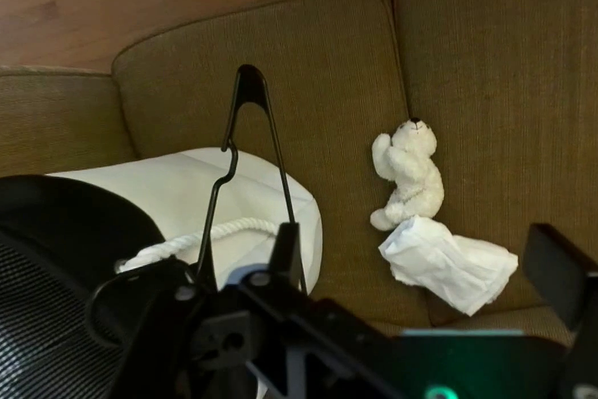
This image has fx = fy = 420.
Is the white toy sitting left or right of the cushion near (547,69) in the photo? Left
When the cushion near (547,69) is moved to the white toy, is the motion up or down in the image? Down
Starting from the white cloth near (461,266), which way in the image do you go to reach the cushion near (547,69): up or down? Up
